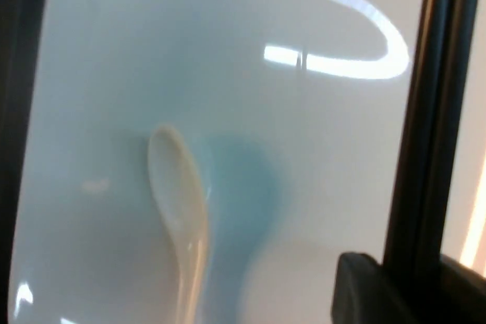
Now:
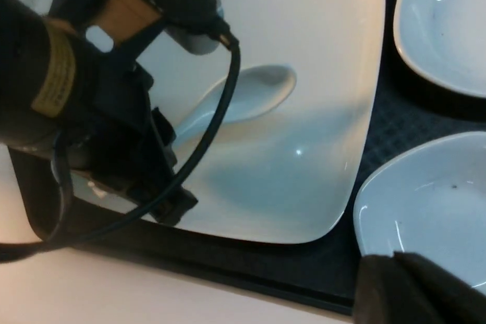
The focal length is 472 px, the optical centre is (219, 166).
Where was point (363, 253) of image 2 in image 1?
out of view
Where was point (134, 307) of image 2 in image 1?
out of view
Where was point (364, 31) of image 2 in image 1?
out of view
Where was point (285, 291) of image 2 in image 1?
out of view
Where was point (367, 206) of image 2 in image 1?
out of view
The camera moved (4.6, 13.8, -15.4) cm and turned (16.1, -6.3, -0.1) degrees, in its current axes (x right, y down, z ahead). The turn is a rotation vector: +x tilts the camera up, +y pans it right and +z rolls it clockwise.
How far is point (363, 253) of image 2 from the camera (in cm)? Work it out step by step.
Match in image 1: out of view, so can't triangulate
Depth ≈ 32.5 cm
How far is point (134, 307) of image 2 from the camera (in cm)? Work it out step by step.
Match in image 1: out of view, so can't triangulate
Depth ≈ 36.3 cm
